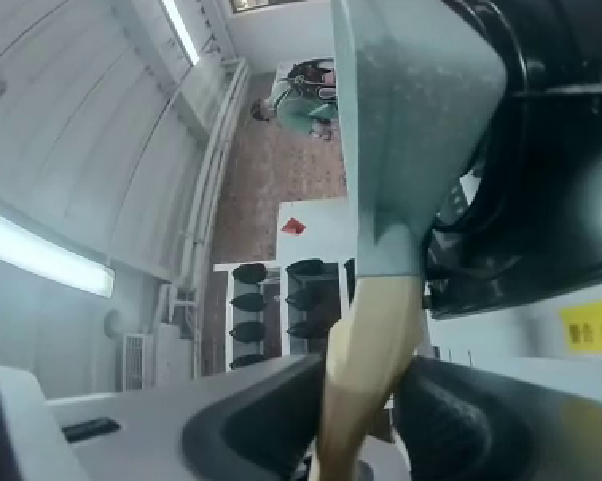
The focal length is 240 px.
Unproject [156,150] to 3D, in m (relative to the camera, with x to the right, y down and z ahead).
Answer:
(-1.572, -0.936, 2.428)

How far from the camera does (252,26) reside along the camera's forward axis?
3.101 metres

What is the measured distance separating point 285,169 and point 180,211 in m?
1.345

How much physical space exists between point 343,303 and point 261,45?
4.138 meters

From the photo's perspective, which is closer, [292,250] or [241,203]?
[292,250]

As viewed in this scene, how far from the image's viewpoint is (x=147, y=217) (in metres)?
2.311

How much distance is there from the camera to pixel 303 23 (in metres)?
2.989

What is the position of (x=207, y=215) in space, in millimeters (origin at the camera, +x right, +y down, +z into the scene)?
(-1031, -267, 2672)

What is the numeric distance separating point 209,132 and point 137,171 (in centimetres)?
124.4

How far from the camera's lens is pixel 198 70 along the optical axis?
2.987 metres

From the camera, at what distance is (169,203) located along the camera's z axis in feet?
8.670

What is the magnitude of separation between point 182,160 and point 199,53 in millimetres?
1674

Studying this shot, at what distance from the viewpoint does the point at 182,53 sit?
2589 millimetres

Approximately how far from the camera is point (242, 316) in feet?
6.052

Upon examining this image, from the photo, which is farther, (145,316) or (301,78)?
(145,316)

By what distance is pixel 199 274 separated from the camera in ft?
7.912

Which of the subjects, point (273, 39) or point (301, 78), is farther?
point (273, 39)

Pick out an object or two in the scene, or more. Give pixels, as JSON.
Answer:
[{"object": "handle", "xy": [359, 343]}]
